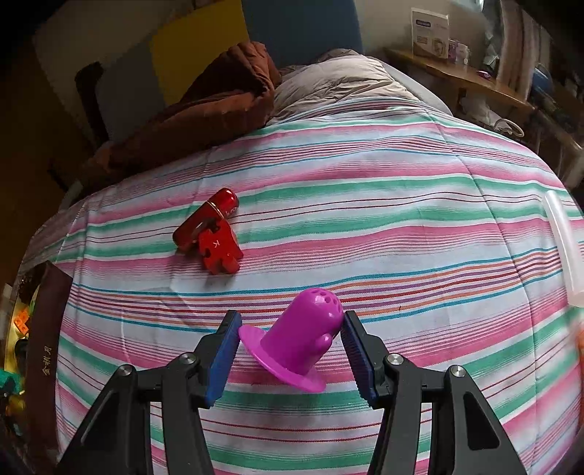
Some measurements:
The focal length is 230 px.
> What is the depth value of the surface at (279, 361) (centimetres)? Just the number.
10.4
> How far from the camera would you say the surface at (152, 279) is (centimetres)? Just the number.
19.1
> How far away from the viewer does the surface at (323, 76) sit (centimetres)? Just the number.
35.8
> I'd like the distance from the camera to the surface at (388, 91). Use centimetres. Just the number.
29.8
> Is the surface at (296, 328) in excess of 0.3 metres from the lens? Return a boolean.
False
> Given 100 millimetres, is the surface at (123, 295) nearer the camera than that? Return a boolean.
False
